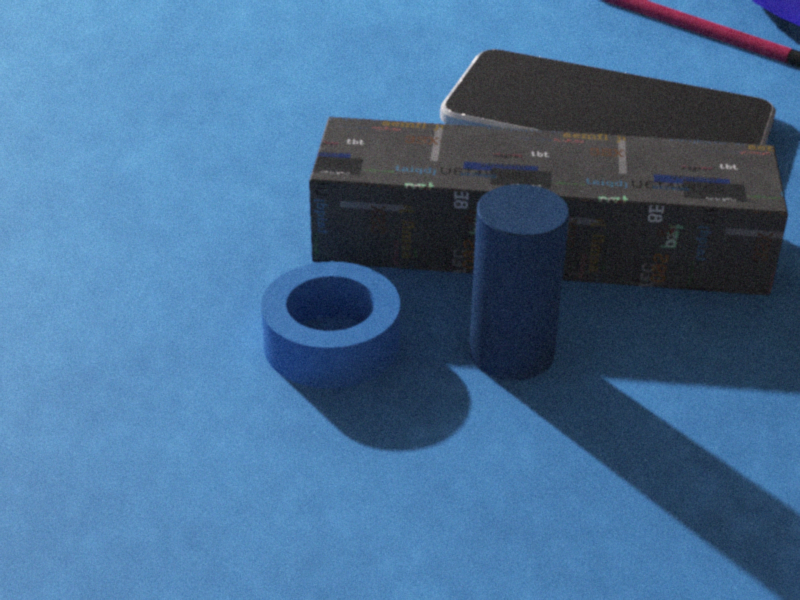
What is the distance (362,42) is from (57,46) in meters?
0.15

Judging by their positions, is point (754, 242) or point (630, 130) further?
point (630, 130)

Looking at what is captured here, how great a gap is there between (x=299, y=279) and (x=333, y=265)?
1.5 centimetres

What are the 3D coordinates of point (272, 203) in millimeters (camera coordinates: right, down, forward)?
(-54, -41, 569)

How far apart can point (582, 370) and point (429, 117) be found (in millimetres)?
186

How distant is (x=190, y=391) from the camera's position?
0.47 m

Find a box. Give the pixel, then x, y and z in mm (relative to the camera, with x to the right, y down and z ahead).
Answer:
(604, 183), at (78, -44, 511)

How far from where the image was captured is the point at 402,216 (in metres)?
0.52

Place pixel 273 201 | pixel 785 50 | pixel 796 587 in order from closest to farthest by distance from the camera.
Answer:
pixel 796 587, pixel 273 201, pixel 785 50

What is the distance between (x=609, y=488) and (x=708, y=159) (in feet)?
0.50

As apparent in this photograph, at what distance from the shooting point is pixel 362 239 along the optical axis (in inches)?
20.70

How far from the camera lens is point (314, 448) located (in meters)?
0.45

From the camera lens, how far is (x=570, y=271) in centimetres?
52.4

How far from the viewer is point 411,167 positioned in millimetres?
519

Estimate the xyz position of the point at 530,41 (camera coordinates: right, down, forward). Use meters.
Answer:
(0.066, -0.132, 0.687)

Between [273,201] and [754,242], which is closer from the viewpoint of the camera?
[754,242]

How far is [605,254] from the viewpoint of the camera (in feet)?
1.70

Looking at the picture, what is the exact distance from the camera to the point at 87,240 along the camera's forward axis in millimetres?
546

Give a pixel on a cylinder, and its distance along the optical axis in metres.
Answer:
(517, 280), 0.453 metres
